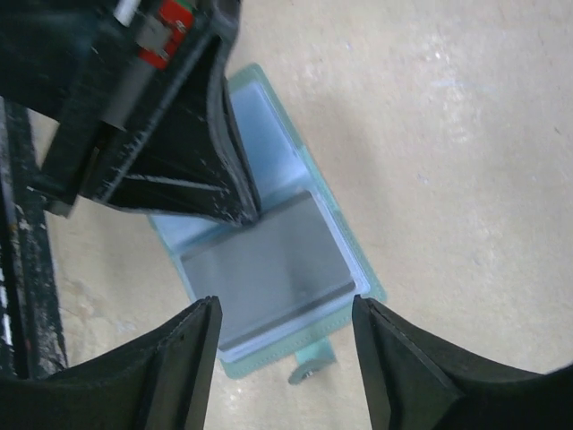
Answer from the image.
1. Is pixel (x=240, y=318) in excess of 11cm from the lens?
Yes
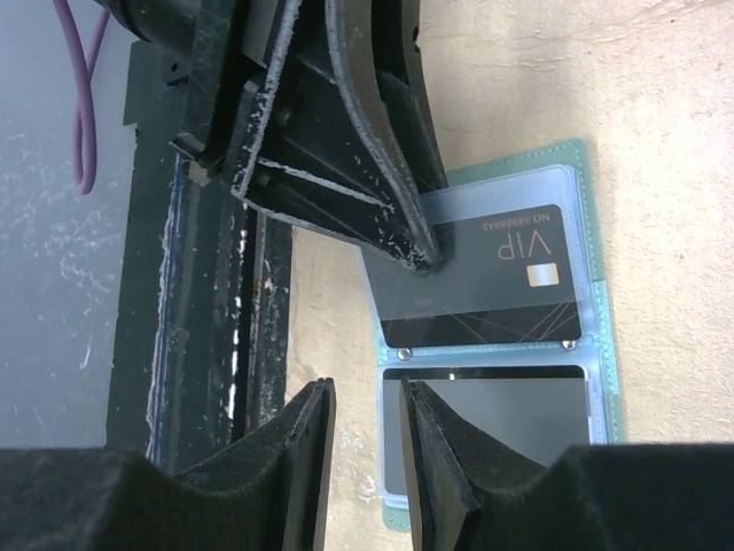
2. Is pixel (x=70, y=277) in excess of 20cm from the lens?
Yes
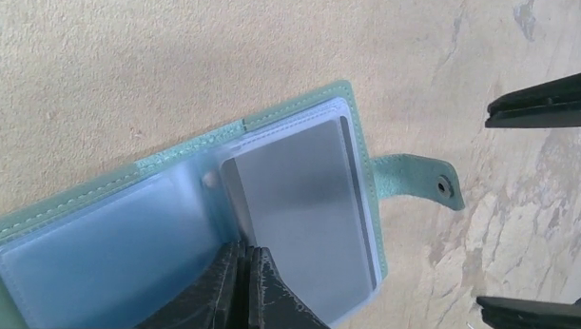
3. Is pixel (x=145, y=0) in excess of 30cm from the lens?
No
